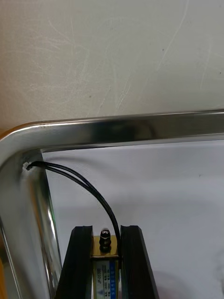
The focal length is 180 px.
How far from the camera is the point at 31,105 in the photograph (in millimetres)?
109

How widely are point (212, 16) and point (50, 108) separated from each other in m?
0.105

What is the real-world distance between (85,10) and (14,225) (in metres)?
0.126

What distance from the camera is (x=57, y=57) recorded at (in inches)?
4.04

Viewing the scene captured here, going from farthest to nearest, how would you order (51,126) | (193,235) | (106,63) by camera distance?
(193,235)
(106,63)
(51,126)

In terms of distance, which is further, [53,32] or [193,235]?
[193,235]

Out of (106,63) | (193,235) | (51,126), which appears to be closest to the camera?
(51,126)

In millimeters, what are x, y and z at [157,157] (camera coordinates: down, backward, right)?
(8, -119, 33)

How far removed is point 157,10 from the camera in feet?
0.325

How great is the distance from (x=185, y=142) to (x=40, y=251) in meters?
0.121

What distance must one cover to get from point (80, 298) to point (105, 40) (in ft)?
0.386

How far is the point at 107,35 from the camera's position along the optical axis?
101 millimetres

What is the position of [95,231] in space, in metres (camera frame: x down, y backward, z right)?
(0.062, -0.131, -0.008)

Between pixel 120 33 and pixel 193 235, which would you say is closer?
pixel 120 33

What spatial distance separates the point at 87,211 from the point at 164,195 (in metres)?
0.055

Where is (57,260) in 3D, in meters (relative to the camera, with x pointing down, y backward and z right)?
(0.087, -0.136, -0.037)

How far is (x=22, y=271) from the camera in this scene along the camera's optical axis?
0.110 metres

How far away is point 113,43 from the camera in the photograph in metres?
0.102

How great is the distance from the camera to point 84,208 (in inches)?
4.97

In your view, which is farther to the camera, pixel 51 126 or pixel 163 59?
pixel 163 59

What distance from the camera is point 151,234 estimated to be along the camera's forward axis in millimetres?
135

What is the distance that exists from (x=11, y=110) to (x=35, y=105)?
1.5 cm

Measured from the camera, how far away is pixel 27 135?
8.5cm
